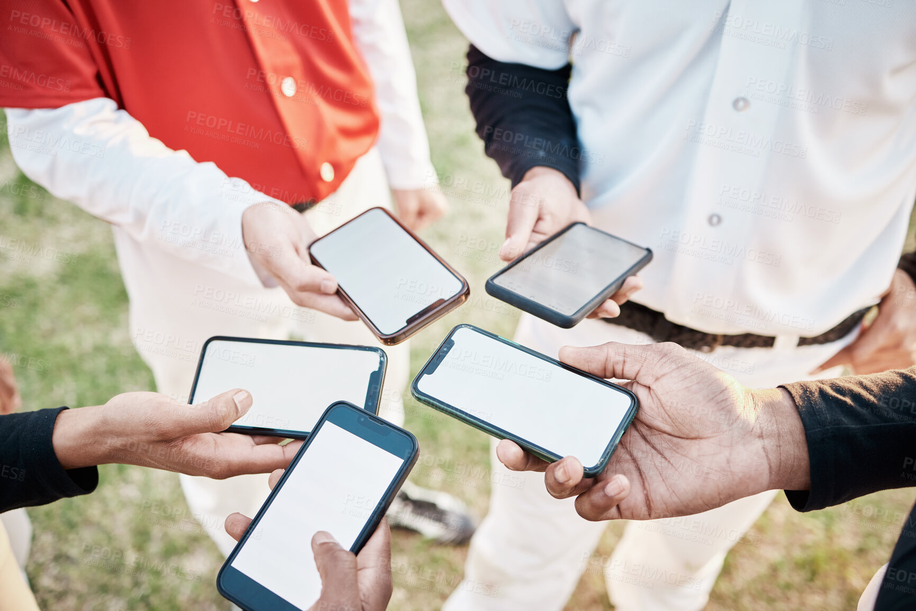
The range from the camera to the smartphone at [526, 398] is 19 inches.
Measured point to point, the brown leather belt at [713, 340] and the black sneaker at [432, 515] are 16 inches apart.
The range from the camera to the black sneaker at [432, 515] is 31 inches.
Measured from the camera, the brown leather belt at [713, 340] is 21 inches away.
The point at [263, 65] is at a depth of 20 inches.
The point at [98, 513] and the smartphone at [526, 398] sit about 22 inches from each other.
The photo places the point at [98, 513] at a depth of 30 inches.
